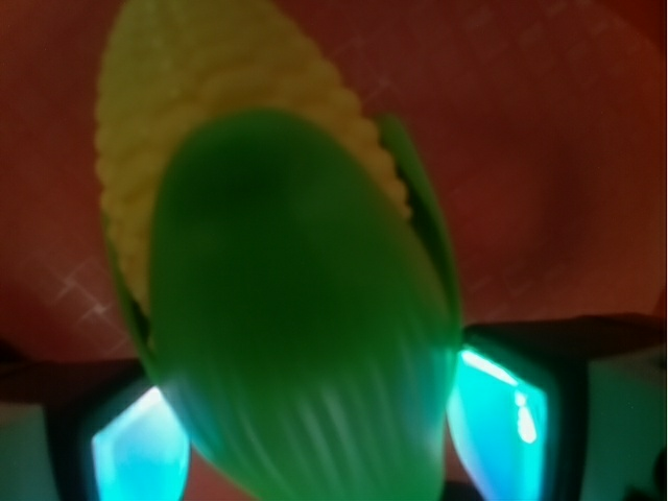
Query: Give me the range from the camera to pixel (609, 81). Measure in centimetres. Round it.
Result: 7 cm
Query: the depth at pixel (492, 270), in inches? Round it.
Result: 3 in
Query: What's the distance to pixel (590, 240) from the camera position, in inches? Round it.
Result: 3 in
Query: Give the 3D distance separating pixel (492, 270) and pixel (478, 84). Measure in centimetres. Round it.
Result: 4 cm
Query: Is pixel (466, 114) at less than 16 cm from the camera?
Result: yes
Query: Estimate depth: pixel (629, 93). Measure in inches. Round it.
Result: 3 in
